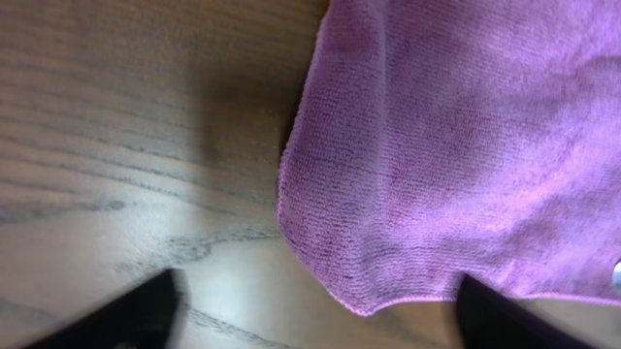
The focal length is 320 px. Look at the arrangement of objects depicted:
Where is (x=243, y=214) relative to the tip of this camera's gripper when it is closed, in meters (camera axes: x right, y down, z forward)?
(-0.031, -0.015, 0.052)

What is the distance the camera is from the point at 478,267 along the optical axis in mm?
169

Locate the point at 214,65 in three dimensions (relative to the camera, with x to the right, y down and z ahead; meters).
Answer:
(-0.040, -0.045, 0.129)

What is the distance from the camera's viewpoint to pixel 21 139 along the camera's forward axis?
12.3 centimetres

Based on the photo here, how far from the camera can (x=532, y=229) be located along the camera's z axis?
17.4 centimetres

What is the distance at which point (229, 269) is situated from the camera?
152 mm

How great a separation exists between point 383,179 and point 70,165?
0.447ft

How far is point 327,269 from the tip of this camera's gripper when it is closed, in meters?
0.057

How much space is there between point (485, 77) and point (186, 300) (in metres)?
0.179

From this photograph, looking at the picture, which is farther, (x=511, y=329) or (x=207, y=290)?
(x=207, y=290)

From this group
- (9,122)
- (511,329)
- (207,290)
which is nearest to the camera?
(511,329)

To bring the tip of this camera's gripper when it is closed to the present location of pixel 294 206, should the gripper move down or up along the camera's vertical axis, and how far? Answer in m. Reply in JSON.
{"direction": "up", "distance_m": 0.019}

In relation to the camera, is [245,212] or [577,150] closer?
[245,212]

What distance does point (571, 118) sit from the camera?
0.162m

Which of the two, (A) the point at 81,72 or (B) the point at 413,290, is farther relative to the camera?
(B) the point at 413,290

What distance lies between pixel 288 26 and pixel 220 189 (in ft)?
0.250

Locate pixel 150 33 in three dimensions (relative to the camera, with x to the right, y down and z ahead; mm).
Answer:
(-63, -55, 122)

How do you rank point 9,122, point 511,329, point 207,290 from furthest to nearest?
point 207,290
point 9,122
point 511,329

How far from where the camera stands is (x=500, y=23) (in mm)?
143

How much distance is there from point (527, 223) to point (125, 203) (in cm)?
20.4

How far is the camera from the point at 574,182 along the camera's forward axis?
0.172 m

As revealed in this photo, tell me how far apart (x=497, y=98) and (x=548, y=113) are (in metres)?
0.032

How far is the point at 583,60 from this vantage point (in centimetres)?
15.5

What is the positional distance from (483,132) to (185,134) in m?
0.140

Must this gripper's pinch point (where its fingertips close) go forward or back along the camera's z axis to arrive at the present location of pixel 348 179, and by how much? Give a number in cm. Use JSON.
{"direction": "forward", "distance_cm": 4.8}

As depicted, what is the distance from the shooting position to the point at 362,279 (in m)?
0.156

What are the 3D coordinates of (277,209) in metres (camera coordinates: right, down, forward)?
(-0.016, 0.016, 0.146)
